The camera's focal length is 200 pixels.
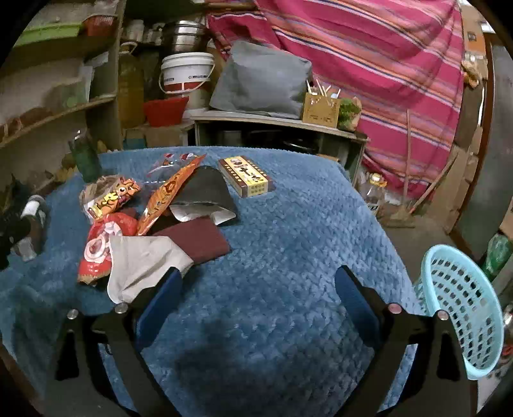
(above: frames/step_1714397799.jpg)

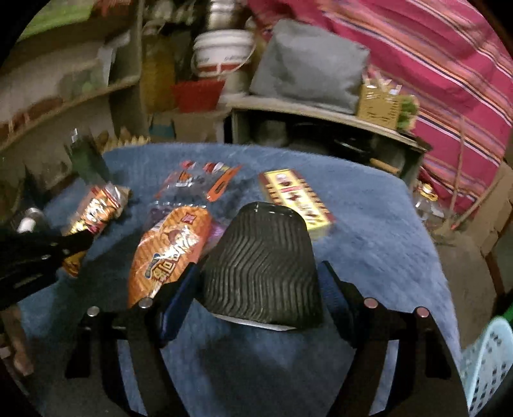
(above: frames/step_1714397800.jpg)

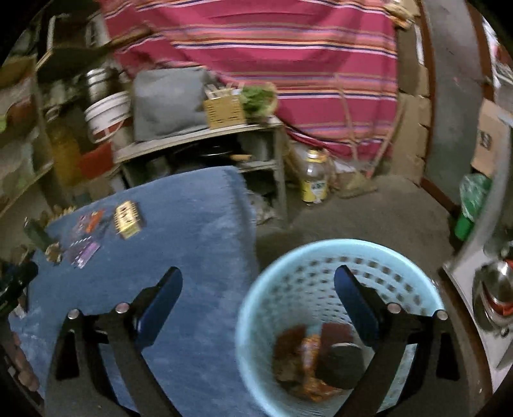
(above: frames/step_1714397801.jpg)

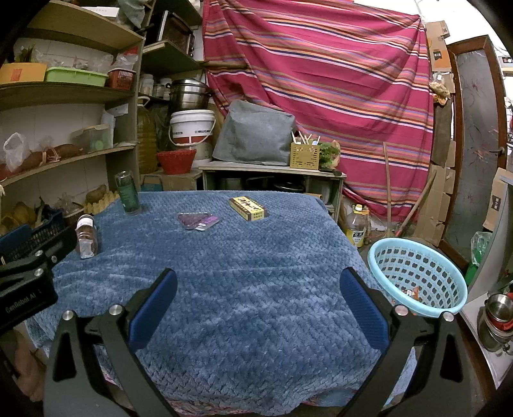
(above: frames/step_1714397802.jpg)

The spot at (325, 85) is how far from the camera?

It's about 1101 millimeters away.

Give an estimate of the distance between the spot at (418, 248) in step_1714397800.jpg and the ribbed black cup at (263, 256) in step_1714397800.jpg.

It comes to 226 millimeters.

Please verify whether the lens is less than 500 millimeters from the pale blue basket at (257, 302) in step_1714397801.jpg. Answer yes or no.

yes

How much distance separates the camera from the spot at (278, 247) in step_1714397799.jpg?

Somewhere near 224 millimeters.

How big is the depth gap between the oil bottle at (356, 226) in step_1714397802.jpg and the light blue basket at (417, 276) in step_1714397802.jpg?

Around 831 millimeters, I think.

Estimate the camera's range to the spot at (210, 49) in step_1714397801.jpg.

It's 792 millimeters away.

